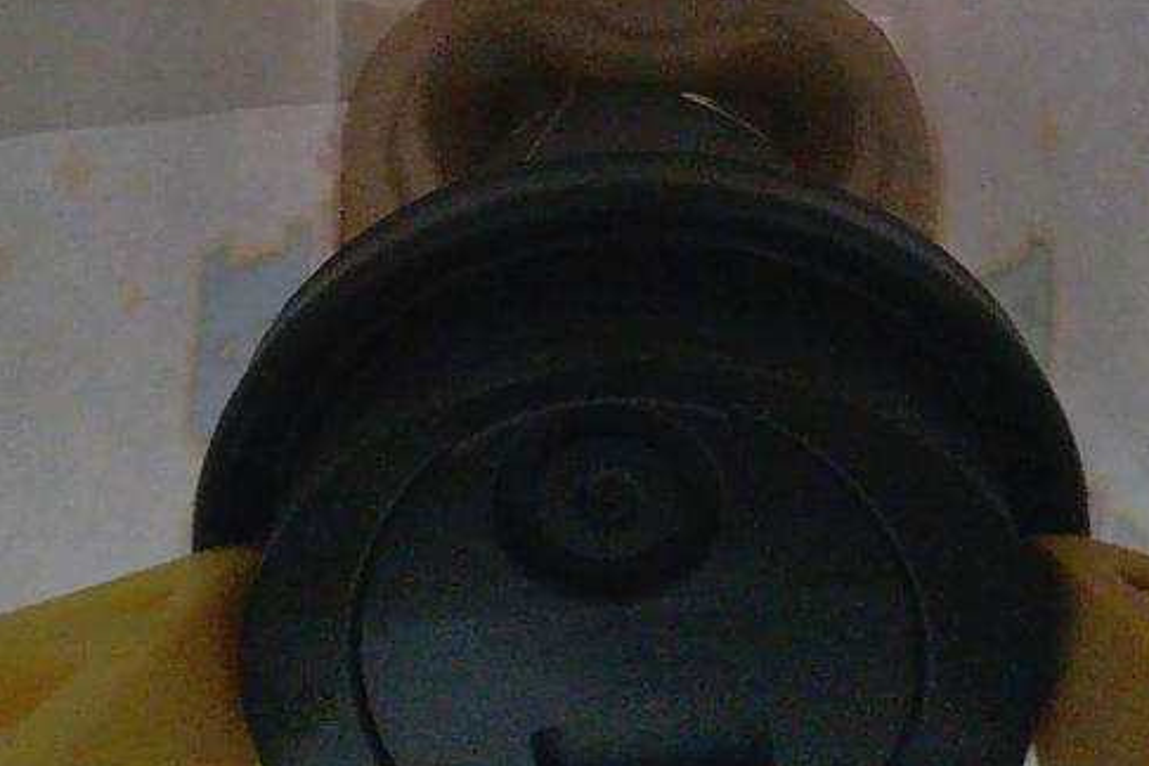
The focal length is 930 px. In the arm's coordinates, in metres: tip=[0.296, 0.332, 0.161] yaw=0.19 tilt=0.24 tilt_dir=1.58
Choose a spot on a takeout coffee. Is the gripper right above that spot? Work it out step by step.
Takeout coffee: at (641, 528)
Going straight down, the gripper lands at: (644, 597)
Error right in the picture ≈ 0.000 m
Error up in the picture ≈ 0.014 m
Picture right, in the arm's axes = (cos(yaw), sin(yaw)) = (cos(0.19), sin(0.19)) = (0.982, 0.189)
Picture up, in the arm's axes = (-sin(yaw), cos(yaw)) = (-0.189, 0.982)
Move = error right × picture right + error up × picture up = 0.000 × (0.982, 0.189) + 0.014 × (-0.189, 0.982) = (-0.003, 0.014) m
Target = tip + move = (0.296, 0.332) + (-0.003, 0.014) = (0.293, 0.346) m
Length of the move = √((-0.003)² + 0.014²) = 0.014 m
Lined up (within 0.02 m)? 0.014 < 0.02, so yes
